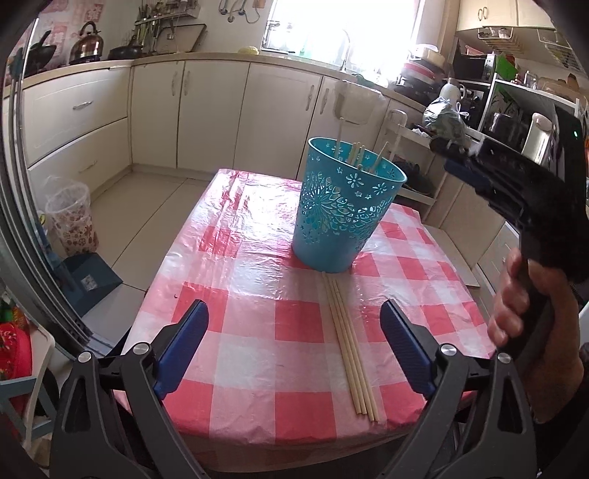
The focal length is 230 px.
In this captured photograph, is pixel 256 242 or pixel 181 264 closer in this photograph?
pixel 181 264

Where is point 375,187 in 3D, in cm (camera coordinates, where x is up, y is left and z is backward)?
(5.7, -9.1, -23.3)

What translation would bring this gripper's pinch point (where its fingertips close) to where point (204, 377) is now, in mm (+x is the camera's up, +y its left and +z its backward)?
(-96, 83, -44)

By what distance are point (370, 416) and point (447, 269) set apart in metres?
0.37

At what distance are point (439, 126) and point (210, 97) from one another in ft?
3.92

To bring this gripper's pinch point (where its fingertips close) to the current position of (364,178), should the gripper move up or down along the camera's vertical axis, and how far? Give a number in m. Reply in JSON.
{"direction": "up", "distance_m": 0.099}

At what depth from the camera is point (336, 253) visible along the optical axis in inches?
12.02

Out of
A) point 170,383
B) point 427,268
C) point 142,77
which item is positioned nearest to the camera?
point 170,383

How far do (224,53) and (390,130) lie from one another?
38.19 inches

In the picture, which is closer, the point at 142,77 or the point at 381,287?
the point at 381,287

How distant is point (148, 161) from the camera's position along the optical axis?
125.2cm

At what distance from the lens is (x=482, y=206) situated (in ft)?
2.46

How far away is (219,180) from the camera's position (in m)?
0.46

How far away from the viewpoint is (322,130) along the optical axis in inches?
45.17

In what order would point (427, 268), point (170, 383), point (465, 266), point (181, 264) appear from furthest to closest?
1. point (465, 266)
2. point (427, 268)
3. point (181, 264)
4. point (170, 383)

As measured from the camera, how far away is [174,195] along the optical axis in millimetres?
1181

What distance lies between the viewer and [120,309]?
1.951ft

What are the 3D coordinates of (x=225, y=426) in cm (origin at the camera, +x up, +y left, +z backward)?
(-16.3, 5.8, -14.1)

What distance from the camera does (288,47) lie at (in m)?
1.26

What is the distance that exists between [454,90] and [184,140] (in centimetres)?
169.3

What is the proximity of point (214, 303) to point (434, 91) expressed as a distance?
1769 mm

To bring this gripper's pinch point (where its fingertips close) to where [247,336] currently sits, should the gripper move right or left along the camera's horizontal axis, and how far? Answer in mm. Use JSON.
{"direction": "left", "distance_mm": 48}

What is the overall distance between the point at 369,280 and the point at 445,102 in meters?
1.02

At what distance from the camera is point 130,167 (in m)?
1.24

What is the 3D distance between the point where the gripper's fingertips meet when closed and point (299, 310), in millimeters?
148

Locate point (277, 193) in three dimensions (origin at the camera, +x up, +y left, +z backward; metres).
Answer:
(0.099, 0.032, -0.481)

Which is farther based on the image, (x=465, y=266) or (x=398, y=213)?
(x=465, y=266)
